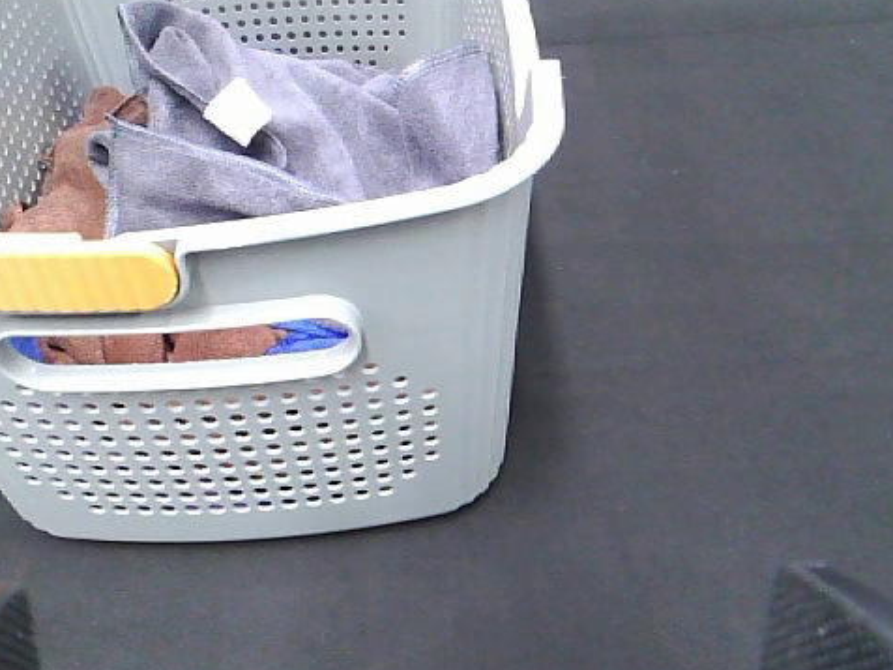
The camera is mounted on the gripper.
**If an object sitting exactly at the photo's centre swapped places with the basket at x=249, y=438, which way would the basket at x=249, y=438 move, left or right?**
right

**If you stood in front of the camera, facing it, which way, left or right, would you turn your head to look straight at the basket at x=249, y=438?**
right

